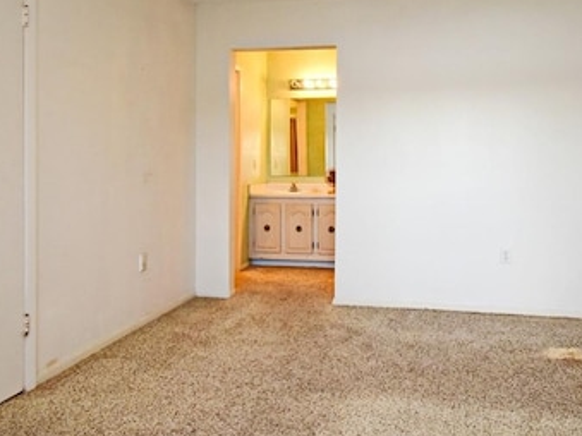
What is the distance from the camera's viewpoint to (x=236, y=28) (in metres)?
4.12

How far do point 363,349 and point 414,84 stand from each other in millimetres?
2008

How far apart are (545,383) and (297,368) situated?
4.20 ft

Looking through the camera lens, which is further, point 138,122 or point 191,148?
point 191,148

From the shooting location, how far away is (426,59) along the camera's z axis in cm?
372

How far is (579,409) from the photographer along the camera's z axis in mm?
2196

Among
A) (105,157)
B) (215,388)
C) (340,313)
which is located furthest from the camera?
(340,313)

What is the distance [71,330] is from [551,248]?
125 inches

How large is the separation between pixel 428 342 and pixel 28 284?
2.23 metres

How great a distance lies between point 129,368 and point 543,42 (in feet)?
11.4

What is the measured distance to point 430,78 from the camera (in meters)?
3.72

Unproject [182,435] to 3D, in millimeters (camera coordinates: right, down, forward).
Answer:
(-421, 869, 2151)

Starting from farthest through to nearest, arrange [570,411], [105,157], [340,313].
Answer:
[340,313] → [105,157] → [570,411]

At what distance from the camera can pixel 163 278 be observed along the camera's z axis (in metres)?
3.87

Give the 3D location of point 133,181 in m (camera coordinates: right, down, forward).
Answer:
(-1.01, -0.25, 3.43)

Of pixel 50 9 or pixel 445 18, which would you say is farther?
pixel 445 18

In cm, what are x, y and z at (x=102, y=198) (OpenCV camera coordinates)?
(-109, -12, 313)

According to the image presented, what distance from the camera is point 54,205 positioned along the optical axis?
274cm

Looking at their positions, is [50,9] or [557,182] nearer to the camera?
[50,9]

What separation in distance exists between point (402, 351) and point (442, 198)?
1306mm

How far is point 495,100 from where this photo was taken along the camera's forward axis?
11.8ft

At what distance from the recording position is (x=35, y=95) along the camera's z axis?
8.36 ft

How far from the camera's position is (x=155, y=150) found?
3.68 metres
